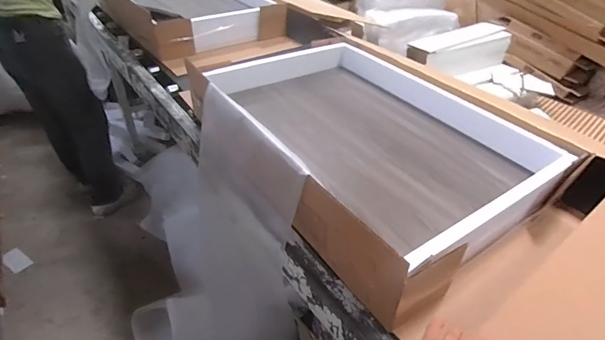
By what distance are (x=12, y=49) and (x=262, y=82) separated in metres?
1.024

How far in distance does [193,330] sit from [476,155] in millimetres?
1053

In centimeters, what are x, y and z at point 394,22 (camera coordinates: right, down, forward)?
(62.5, -99.1, 249.4)

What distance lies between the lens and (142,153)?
2.195 m

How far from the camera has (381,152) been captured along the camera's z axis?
96.2 centimetres

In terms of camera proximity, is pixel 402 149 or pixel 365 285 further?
pixel 402 149

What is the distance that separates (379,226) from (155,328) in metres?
0.941

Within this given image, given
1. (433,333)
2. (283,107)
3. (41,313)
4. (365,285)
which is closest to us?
(433,333)

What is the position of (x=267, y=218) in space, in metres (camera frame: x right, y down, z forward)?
(-0.081, 0.113, 0.844)

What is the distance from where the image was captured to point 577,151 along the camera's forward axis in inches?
33.34

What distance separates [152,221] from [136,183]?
0.791 ft

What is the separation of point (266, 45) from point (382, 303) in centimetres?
131.3

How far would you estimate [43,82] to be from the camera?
151.5 centimetres

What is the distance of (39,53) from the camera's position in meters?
1.455

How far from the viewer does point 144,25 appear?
146.1 cm

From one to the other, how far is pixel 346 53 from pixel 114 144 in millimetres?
1492

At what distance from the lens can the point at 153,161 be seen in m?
2.215

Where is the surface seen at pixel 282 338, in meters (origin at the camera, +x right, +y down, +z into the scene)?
(-0.068, 0.591, 1.274)

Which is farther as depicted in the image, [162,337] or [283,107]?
[162,337]

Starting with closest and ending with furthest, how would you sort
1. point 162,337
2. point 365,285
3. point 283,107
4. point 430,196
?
point 365,285, point 430,196, point 283,107, point 162,337

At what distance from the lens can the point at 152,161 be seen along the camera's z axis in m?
2.219

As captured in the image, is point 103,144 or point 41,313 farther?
point 103,144

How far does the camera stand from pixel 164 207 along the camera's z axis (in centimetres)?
187.5
